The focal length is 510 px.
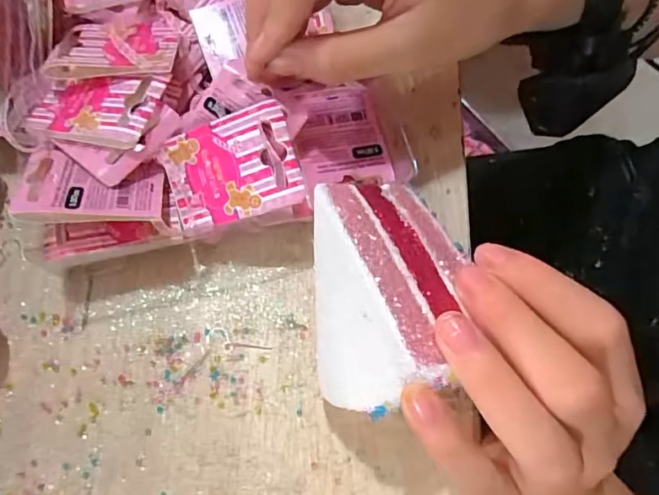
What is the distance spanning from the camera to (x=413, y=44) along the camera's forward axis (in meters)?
0.21

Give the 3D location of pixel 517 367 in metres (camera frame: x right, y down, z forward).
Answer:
(0.055, 0.035, 0.155)

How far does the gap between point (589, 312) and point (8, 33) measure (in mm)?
275

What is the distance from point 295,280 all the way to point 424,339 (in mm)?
91

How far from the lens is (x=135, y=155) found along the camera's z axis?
0.702 feet

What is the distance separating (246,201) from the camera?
0.713 ft

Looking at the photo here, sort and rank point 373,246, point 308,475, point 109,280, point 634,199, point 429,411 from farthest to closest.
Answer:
point 634,199 → point 109,280 → point 308,475 → point 373,246 → point 429,411

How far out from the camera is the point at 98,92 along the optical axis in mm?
222

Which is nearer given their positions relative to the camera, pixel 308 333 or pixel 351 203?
pixel 351 203

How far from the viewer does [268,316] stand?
9.14 inches

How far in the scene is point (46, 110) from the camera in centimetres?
22.3

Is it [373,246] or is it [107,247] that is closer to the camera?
[373,246]

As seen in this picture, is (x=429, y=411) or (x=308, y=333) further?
(x=308, y=333)

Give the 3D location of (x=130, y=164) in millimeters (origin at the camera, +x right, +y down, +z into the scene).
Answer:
(-87, -36, 213)

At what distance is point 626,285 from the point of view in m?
0.35

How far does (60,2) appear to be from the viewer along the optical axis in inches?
9.69

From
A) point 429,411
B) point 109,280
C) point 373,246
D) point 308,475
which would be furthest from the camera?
point 109,280

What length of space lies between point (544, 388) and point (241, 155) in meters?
0.14

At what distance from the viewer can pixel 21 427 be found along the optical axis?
0.21m

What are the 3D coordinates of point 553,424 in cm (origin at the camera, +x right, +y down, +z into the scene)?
(6.1, 4.9, 14.5)

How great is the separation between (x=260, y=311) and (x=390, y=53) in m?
0.12

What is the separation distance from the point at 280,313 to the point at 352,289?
0.06 meters

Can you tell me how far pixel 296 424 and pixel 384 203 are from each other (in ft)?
0.33
